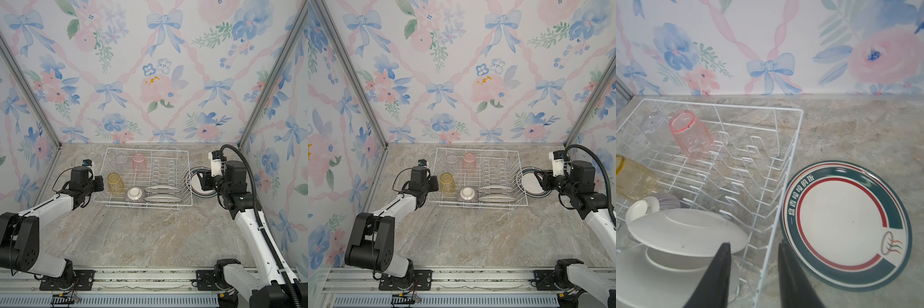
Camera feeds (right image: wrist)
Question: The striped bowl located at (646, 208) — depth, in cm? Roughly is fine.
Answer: around 31 cm

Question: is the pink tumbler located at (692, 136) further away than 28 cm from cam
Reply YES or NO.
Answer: YES

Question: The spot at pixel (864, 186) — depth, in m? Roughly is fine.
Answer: around 0.32 m

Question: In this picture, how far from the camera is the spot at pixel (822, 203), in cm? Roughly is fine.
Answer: around 32 cm

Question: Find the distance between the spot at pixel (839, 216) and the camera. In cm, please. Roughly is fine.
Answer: around 31 cm

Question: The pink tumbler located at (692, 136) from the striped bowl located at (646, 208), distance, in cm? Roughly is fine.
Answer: around 16 cm

